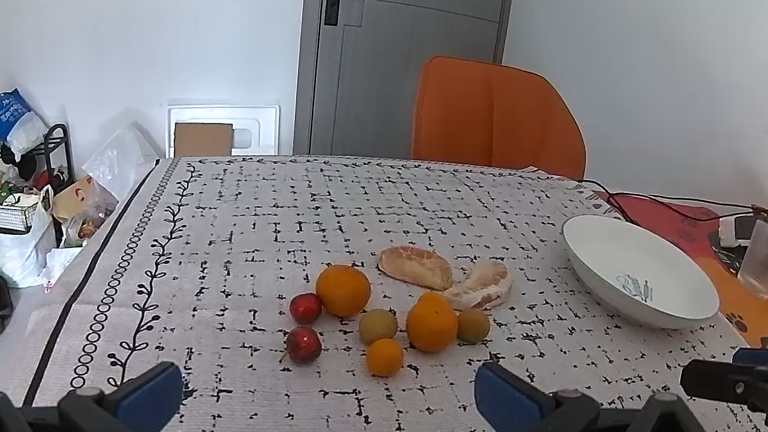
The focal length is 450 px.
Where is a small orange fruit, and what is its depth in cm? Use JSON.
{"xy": [343, 288], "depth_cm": 32.4}
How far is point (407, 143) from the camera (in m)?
1.891
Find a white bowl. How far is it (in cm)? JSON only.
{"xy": [628, 267], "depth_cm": 43.9}
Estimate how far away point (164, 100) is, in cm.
164.9
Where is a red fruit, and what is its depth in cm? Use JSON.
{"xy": [306, 305], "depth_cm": 32.0}
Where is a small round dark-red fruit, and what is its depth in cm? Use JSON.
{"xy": [303, 345], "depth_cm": 28.5}
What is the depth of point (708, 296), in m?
0.355
